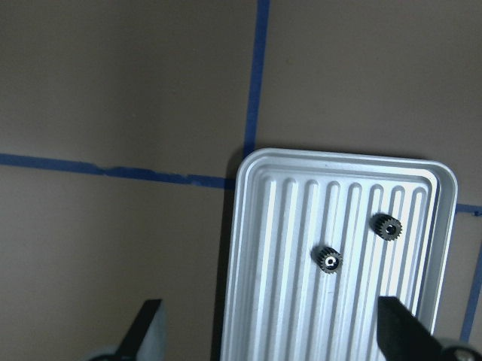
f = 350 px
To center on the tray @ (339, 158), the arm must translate right.
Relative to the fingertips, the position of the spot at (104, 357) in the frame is lower.
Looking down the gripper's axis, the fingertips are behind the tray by 15.8 cm.
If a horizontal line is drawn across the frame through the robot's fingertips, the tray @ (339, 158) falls above it.
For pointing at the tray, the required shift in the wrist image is up.
